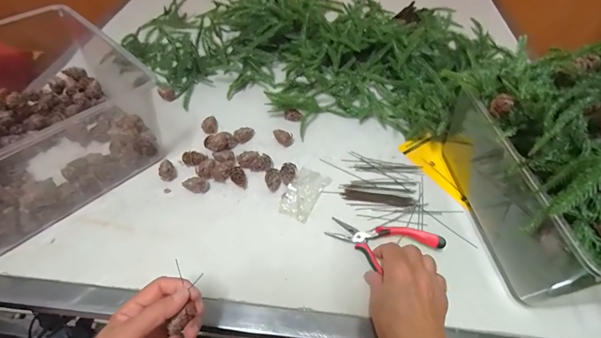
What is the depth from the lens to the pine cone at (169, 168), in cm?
49.1
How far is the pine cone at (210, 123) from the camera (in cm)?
56.5
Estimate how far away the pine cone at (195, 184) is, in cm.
48.0
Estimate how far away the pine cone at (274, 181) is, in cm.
48.9
